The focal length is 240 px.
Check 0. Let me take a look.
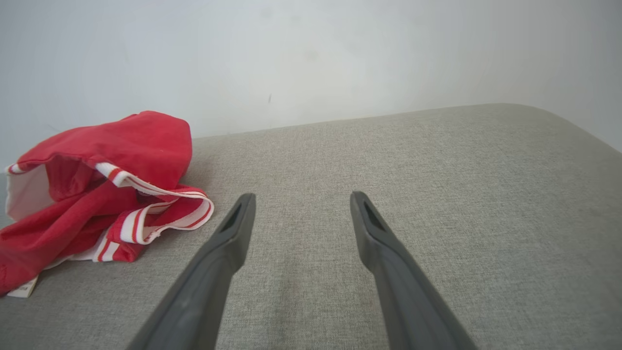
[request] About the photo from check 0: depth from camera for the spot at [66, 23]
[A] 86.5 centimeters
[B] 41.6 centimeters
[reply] B
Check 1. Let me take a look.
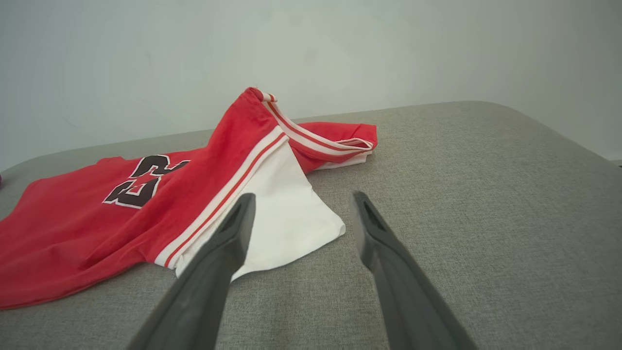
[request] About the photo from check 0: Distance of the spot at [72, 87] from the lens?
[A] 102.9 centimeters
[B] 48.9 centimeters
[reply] B
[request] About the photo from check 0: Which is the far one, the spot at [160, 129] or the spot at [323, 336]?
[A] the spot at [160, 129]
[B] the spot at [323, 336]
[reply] A
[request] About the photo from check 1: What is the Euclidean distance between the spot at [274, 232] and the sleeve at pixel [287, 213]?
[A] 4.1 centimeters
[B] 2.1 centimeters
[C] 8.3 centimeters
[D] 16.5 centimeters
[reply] B
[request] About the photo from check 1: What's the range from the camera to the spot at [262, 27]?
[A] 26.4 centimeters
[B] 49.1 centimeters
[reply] B
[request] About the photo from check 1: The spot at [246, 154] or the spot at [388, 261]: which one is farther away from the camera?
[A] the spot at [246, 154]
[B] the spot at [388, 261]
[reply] A
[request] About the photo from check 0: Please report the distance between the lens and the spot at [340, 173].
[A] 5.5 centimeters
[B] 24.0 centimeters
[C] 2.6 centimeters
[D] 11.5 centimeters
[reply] B
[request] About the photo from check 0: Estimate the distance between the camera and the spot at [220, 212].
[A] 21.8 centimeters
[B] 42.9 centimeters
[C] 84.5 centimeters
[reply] A
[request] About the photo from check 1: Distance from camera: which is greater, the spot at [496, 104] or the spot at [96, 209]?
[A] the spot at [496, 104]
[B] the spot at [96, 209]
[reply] A
